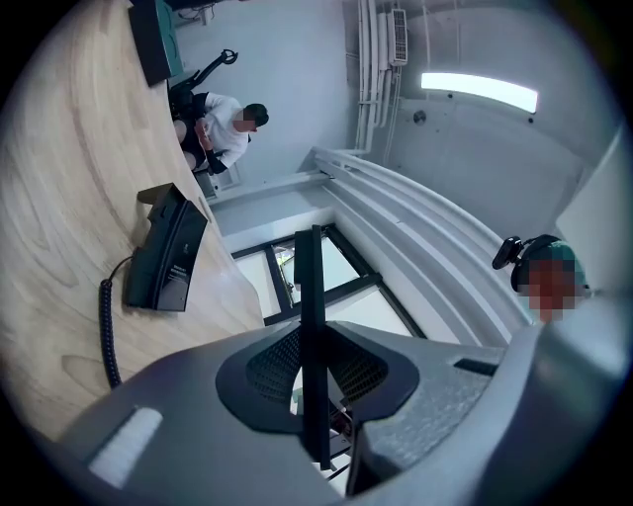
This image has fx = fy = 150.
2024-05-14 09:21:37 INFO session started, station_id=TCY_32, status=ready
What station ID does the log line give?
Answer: The log line gives the station ID as TCY_32.
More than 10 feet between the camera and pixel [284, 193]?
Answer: no
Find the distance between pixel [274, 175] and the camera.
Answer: 7.2 feet
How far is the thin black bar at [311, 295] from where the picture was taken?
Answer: 0.4 feet
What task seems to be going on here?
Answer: A gripper is being held over a wooden desk with a corded black device on it, though the exact task isn't clear.
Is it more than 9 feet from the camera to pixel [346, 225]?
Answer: no
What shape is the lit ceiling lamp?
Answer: Long and narrow
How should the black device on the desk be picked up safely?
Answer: Grip it gently by its body and leave enough slack so the coiled cord isn't pulled tight.
